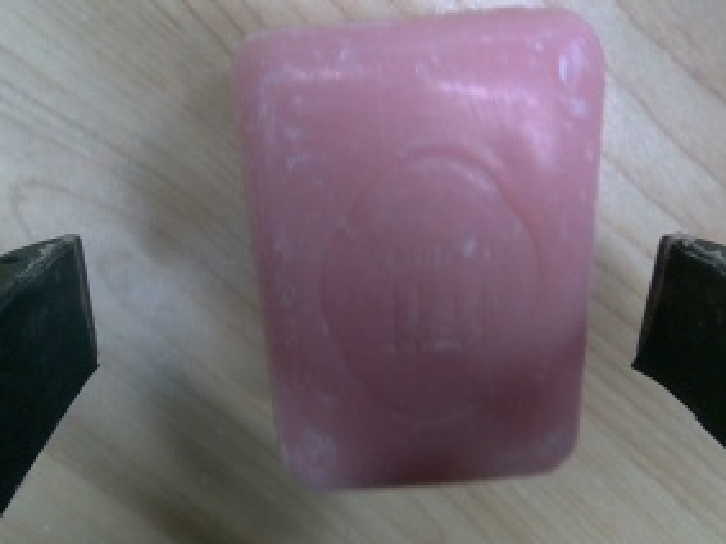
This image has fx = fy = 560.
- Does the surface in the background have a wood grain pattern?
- Yes, the surface shows a light wood grain.
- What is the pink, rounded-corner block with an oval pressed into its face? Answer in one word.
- Soap
- open gripper how much for the pink soap bar located at [422, 242]?
- 4.7 cm
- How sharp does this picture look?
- Slightly blurry and soft
